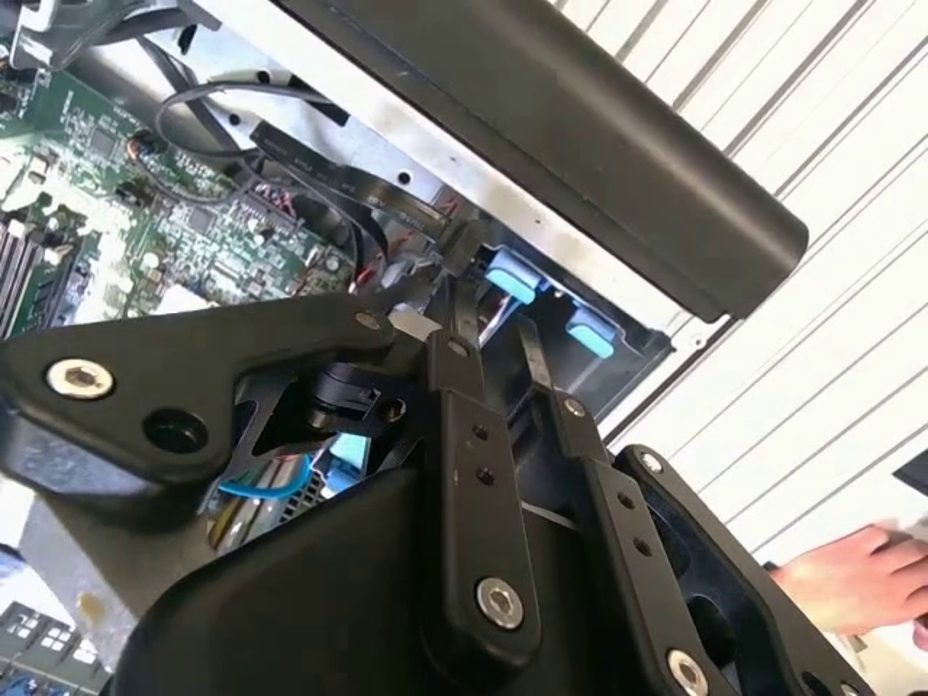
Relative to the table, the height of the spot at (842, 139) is 0.0 centimetres.
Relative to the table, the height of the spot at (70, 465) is 26.6 centimetres.
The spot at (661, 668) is 27.3 centimetres above the table.
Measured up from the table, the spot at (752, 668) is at 26.1 centimetres.
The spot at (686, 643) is 26.8 centimetres above the table.
